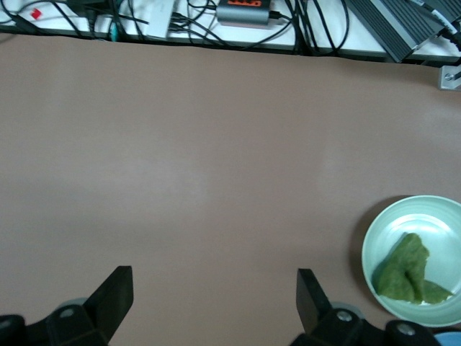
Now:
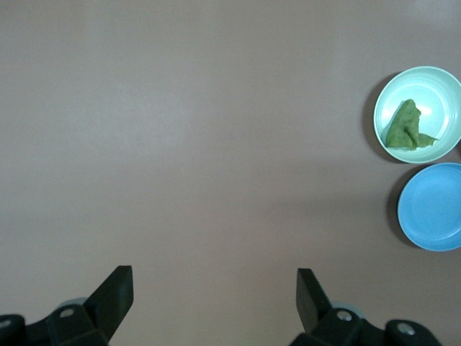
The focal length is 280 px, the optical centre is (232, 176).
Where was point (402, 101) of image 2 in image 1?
[403, 234]
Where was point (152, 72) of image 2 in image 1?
[103, 151]
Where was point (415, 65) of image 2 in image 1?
[424, 190]
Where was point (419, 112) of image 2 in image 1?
[426, 253]
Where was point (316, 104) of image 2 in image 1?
[290, 219]
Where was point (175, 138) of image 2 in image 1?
[112, 231]
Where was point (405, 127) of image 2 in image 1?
[405, 271]
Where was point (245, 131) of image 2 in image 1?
[197, 238]
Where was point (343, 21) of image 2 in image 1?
[334, 126]
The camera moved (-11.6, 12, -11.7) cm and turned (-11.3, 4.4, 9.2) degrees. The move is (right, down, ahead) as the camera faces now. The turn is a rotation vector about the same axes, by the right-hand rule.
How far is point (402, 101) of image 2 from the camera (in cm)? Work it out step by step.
Same point in image 1: (403, 234)
Lens distortion: small
Without the rotation = (403, 234) rotated by (11.3, -4.4, -9.2) degrees = (375, 152)
Parallax in y = 152 − 101 = 51 px
Pixels from centre = 152 − 176 = -24 px
Depth = (focal length × move down − pixels from centre × move ahead) ÷ parallax = (280 × 12 − (-24) × (-11.7)) ÷ 51 = (3360 − 280.8) ÷ 51 = 3079.2 ÷ 51 = 60.4 cm
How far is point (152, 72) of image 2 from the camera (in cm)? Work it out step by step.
Same point in image 1: (103, 151)
Lens distortion: small
Without the rotation = (103, 151) rotated by (11.3, -4.4, -9.2) degrees = (64, 116)
Parallax in x = 64 − 152 = -88 px
Pixels from centre = 64 − 232 = -168 px
Depth = (focal length × move right − pixels from centre × move ahead) ÷ parallax = (280 × (-11.6) − (-168) × (-11.7)) ÷ (-88) = (-3248 − 1965.6) ÷ (-88) = -5213.6 ÷ (-88) = 59.2 cm
